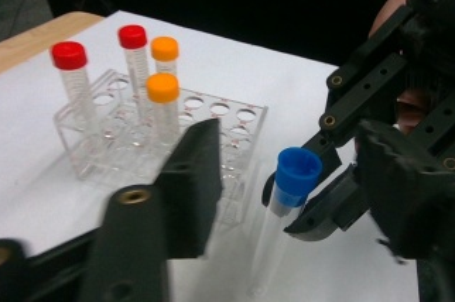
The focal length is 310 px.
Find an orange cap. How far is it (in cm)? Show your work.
Location: (163, 82)
Edges: (147, 88), (178, 88)
Span in the image = 178 - 147 = 31 px
Actual span ≈ 1.9 cm
Distance from the camera = focal length * actual span / span in the image = 310 * 1.9 / 31 = 19.0 cm
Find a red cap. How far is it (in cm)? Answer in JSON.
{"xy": [68, 55], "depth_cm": 19.9}
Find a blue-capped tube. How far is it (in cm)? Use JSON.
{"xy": [300, 164], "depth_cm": 11.4}
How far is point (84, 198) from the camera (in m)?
0.263
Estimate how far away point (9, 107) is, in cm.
33.1
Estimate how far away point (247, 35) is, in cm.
106.9
